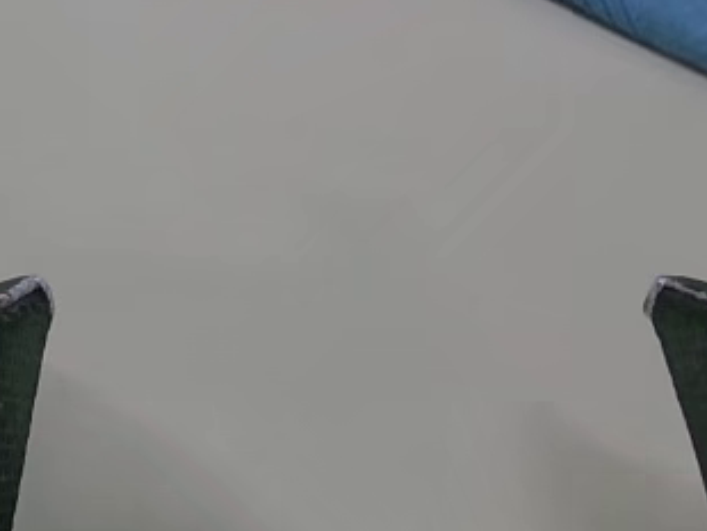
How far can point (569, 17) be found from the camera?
22.4 cm

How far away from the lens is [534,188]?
7.04 inches

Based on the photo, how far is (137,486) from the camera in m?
0.114

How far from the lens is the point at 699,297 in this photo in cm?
9.8
